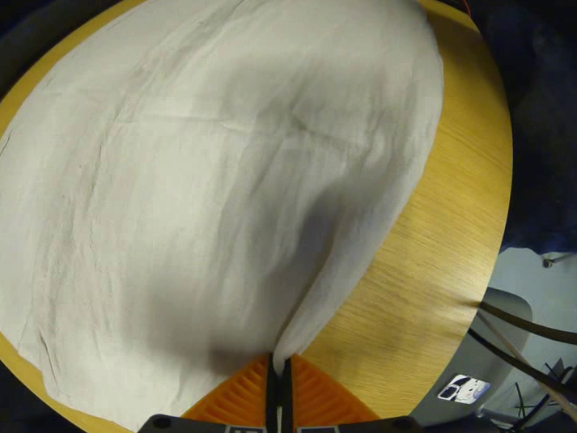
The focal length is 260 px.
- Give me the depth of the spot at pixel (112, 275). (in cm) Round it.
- About 14 cm
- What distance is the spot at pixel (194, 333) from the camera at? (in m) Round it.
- About 0.14 m
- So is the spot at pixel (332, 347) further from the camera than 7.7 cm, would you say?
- Yes
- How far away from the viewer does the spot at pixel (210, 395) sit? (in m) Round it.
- About 0.08 m
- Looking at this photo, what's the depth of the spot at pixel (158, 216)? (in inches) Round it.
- About 6 in
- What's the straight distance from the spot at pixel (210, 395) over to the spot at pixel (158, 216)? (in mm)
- About 116 mm
